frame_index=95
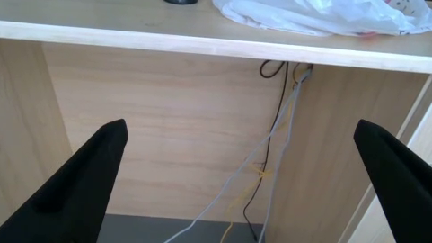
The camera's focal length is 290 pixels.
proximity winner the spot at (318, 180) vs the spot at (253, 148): spot at (318, 180)
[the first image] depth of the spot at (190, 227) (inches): 44
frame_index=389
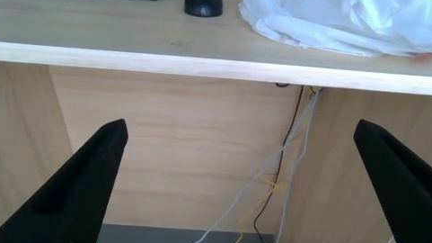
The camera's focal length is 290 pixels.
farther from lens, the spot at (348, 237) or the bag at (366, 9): spot at (348, 237)
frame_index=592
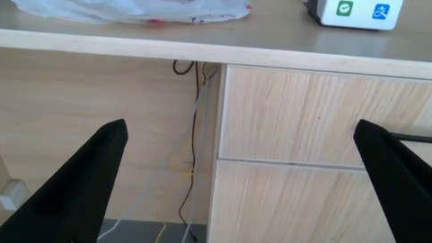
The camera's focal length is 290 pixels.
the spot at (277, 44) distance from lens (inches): 12
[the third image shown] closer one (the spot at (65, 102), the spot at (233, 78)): spot at (233, 78)
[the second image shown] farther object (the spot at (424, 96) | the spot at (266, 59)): spot at (424, 96)
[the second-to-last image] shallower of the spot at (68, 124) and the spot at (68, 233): spot at (68, 233)
